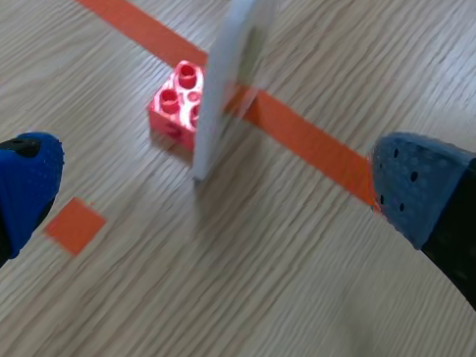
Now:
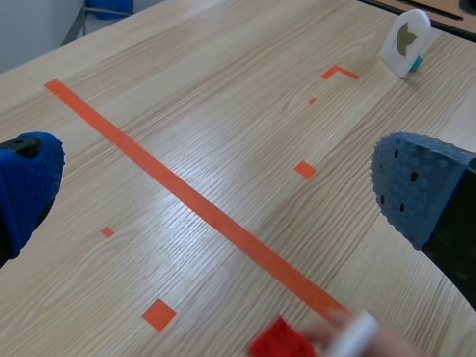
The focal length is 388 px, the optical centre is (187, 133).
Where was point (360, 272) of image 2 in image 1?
[435, 128]
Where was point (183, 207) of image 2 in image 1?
[120, 40]
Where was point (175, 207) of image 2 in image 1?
[106, 41]
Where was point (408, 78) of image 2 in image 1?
out of view
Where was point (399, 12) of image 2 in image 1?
out of view
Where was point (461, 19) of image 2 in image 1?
out of view
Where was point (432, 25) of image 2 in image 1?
out of view
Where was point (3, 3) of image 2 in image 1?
out of view
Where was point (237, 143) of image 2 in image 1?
out of view
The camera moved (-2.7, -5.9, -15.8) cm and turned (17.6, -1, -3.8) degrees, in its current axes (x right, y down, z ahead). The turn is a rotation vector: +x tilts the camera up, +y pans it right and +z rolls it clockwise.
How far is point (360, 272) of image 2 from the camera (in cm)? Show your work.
In image 1: (435, 128)
Lens distortion: small
Corrected for the turn = (435, 128) rotated by (-17.6, 1, 3.8) degrees = (454, 269)
Disparity in x = 454 − 360 = 94 px
Pixels from centre = 454 − 187 = 267 px
Depth = (focal length × move right − pixels from centre × move ahead) ÷ disparity = (388 × (-2.7) − 267 × (-15.8)) ÷ 94 = (-1047.6 − (-4218.6)) ÷ 94 = 3171 ÷ 94 = 33.7 cm
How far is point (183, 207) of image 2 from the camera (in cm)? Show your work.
In image 1: (120, 40)
Lens distortion: small
Corrected for the turn = (120, 40) rotated by (-17.6, 1, 3.8) degrees = (131, 157)
Disparity in x = 131 − 183 = -52 px
Pixels from centre = 131 − 187 = -56 px
Depth = (focal length × move right − pixels from centre × move ahead) ÷ disparity = (388 × (-2.7) − (-56) × (-15.8)) ÷ (-52) = (-1047.6 − 884.8) ÷ (-52) = -1932.4 ÷ (-52) = 37.2 cm
